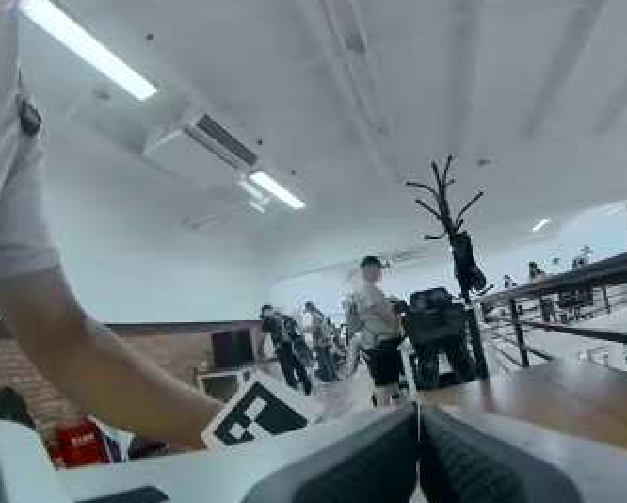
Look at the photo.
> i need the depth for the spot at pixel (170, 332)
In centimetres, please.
392.8
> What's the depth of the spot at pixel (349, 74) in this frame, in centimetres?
286.6
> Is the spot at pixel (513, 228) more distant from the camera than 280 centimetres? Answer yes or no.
yes
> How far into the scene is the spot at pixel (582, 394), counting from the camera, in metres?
0.439
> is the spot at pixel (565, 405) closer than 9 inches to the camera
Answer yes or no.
no
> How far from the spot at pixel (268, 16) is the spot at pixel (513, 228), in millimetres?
4848
